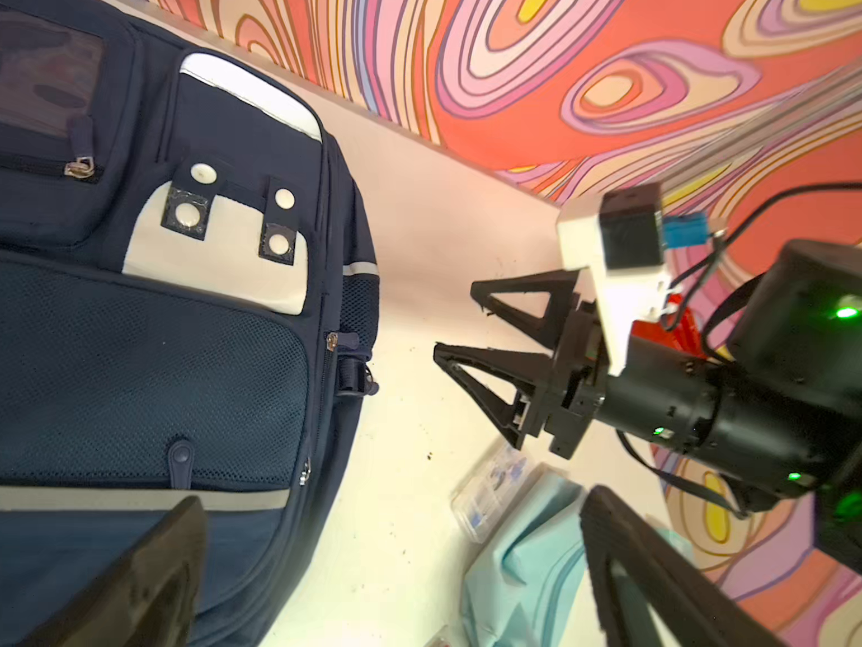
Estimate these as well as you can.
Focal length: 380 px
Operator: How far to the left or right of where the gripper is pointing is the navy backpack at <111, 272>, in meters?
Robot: left: 0.146 m
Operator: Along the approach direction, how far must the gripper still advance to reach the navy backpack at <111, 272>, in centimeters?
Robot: 12.7 cm
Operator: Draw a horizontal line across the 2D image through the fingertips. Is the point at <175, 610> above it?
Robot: no
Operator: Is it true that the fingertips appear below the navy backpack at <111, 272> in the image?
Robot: yes
